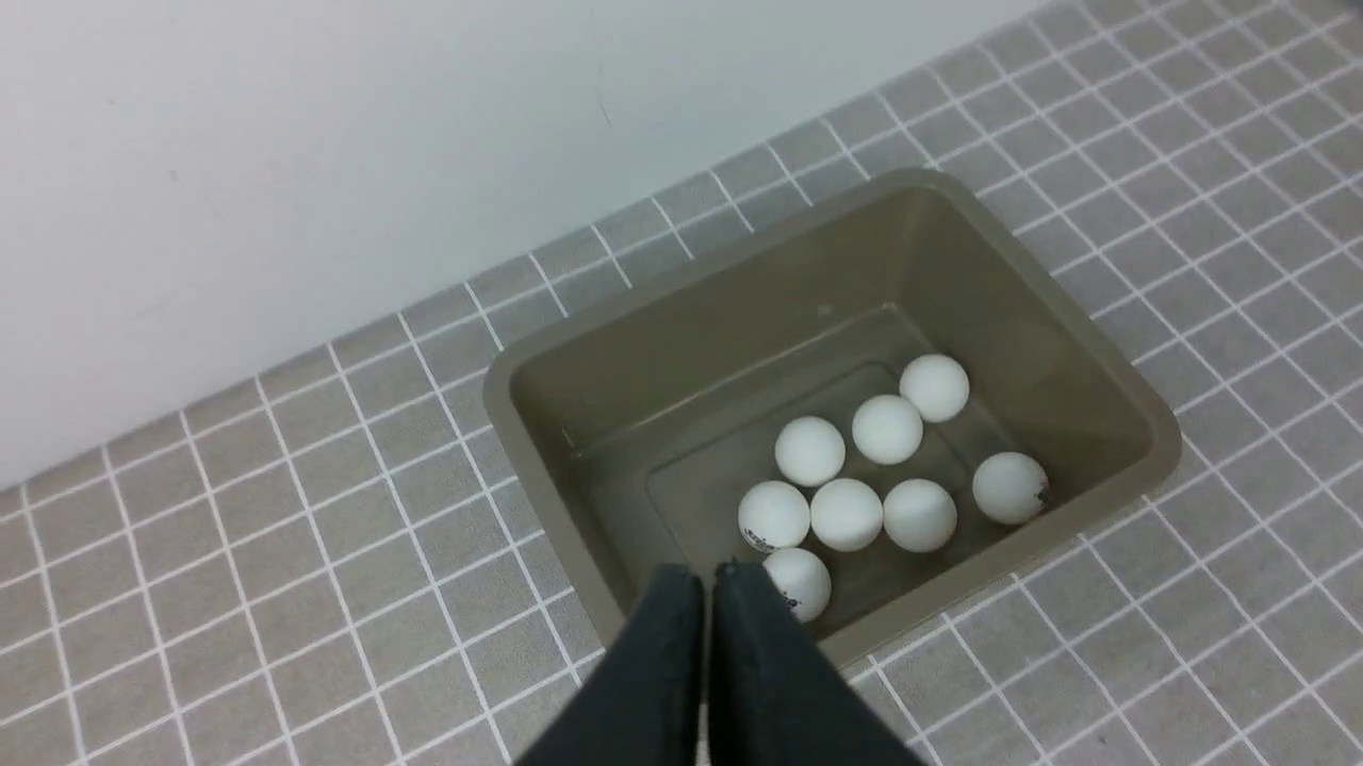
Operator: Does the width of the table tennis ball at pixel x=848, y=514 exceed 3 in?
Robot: No
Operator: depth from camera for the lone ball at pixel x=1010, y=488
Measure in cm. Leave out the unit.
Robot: 52.3
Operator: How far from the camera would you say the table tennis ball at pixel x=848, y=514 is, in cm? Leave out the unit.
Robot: 51.6
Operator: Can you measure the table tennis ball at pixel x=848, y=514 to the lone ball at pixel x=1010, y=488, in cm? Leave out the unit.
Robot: 9.0
